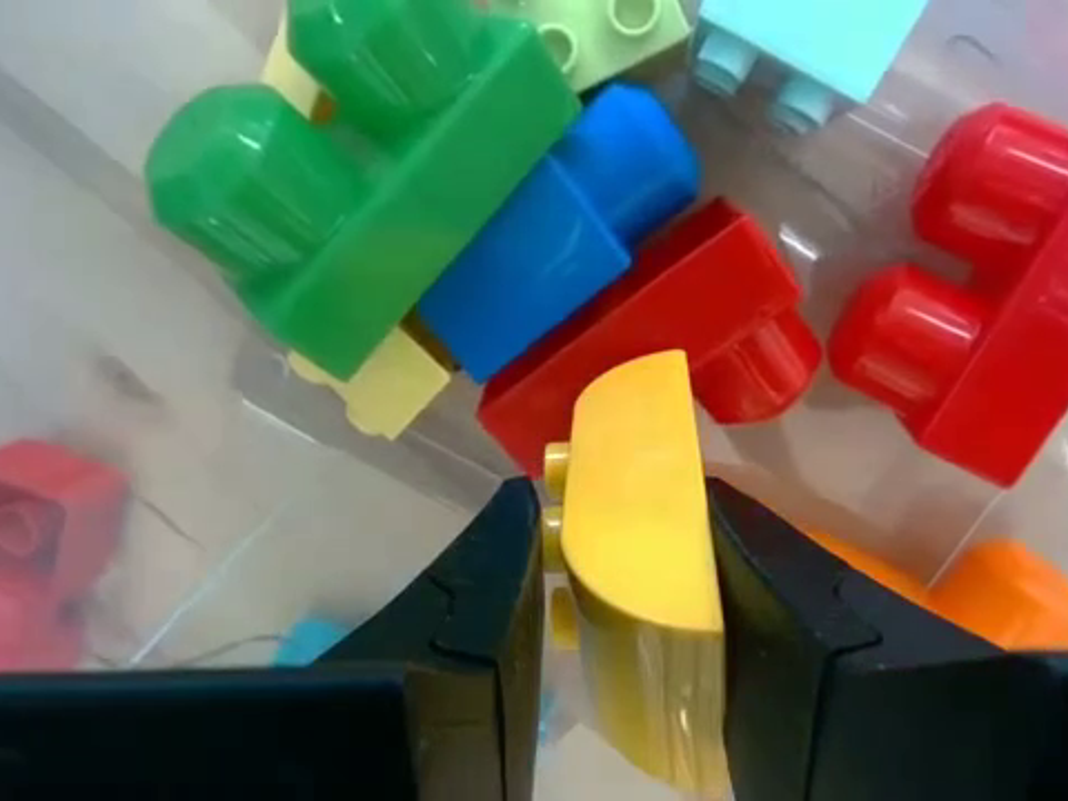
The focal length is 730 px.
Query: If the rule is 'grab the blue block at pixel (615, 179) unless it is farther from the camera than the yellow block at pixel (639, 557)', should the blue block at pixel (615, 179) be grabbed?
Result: No
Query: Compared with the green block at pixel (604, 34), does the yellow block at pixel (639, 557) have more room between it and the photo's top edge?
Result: Yes
